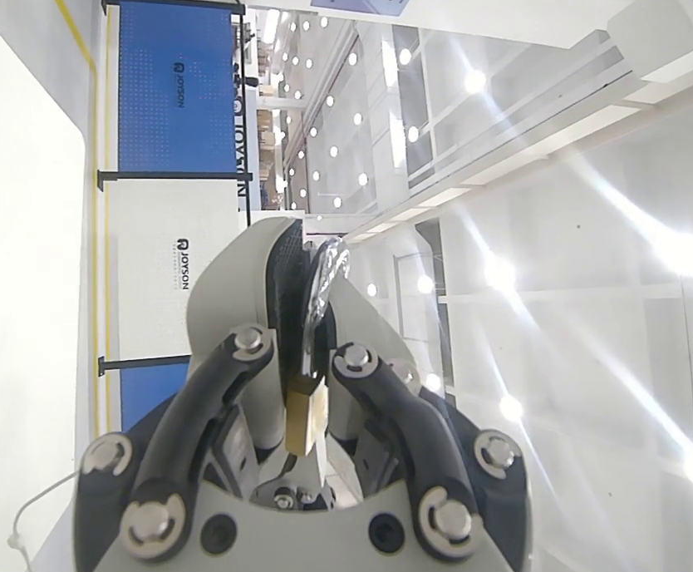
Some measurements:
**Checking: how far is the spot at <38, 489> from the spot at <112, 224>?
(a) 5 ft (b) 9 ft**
(b) 9 ft

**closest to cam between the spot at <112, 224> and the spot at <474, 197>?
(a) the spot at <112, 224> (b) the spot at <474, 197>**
(a) the spot at <112, 224>

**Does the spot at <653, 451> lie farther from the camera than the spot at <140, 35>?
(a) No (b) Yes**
(b) Yes

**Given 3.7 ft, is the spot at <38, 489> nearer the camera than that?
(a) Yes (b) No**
(a) Yes

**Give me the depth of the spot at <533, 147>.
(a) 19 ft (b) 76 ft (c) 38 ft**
(a) 19 ft

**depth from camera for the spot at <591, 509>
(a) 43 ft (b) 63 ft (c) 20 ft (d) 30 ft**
(c) 20 ft

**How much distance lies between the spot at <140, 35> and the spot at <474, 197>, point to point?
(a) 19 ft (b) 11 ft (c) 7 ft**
(a) 19 ft

